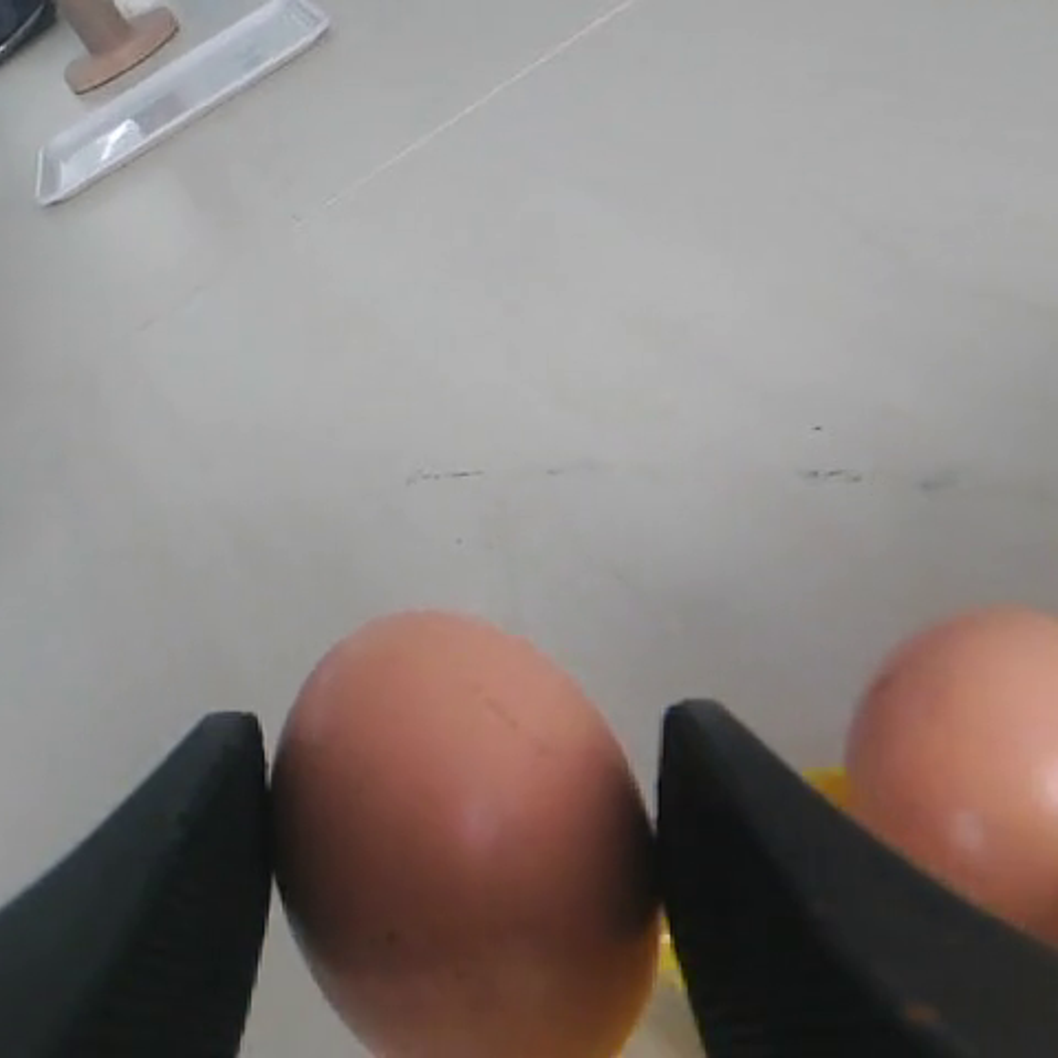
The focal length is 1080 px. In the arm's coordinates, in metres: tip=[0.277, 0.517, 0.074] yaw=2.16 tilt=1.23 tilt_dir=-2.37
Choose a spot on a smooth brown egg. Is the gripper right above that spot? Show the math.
Smooth brown egg: pixel (450, 884)
Spot straight below the gripper: (460, 791)
Offset right in the picture ≈ 0.003 m
Offset up in the picture ≈ -0.017 m
Picture right, in the arm's axes = (cos(yaw), sin(yaw)) = (cos(2.16), sin(2.16)) = (-0.556, 0.831)
Picture up, in the arm's axes = (-sin(yaw), cos(yaw)) = (-0.831, -0.556)
Move = offset right × picture right + offset up × picture up = 0.003 × (-0.556, 0.831) + (-0.017) × (-0.831, -0.556) = (0.012, 0.012) m
Goal = tip + move = (0.277, 0.517) + (0.012, 0.012) = (0.289, 0.529) m
Distance to move = √(0.012² + 0.012²) = 0.017 m
Lined up (within 0.02 m)? 0.017 < 0.02, so yes
